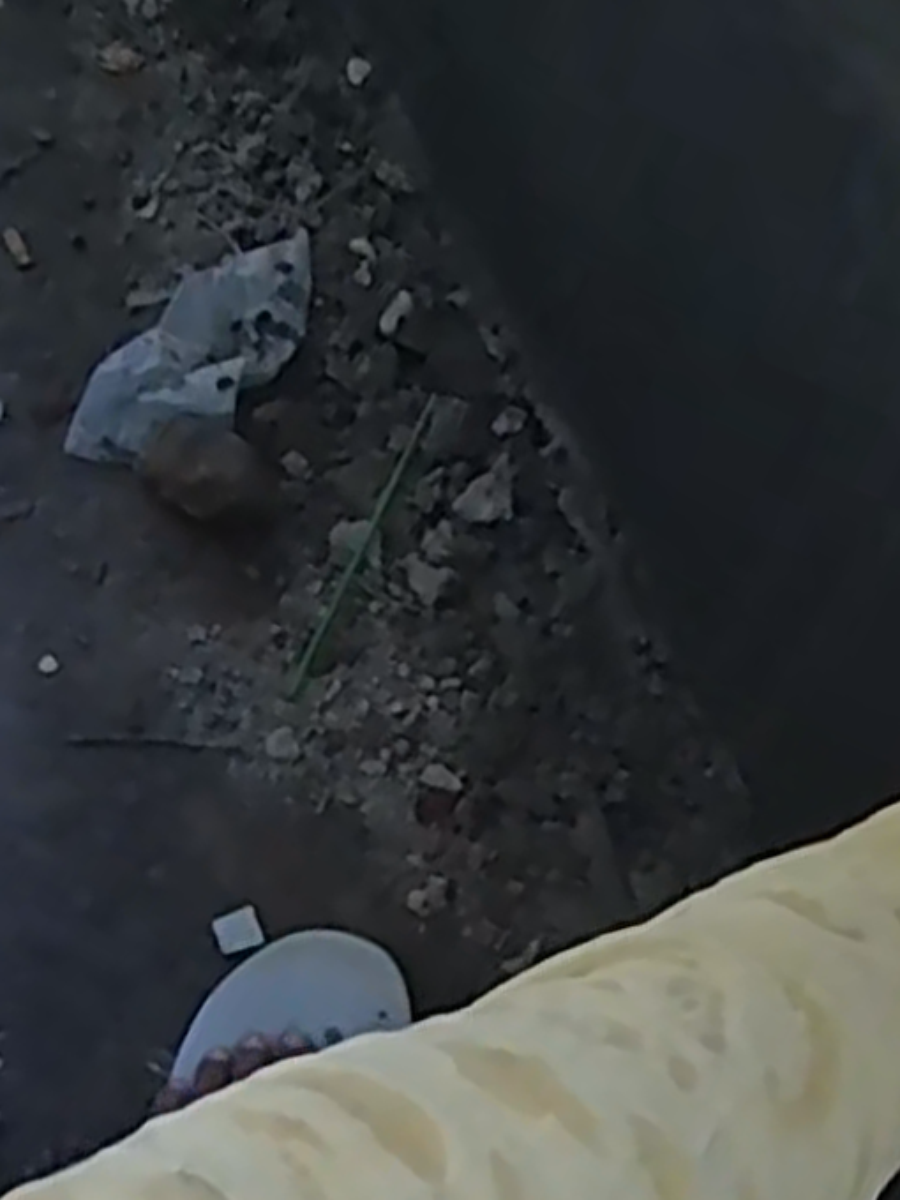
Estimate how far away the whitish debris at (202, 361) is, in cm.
88.1
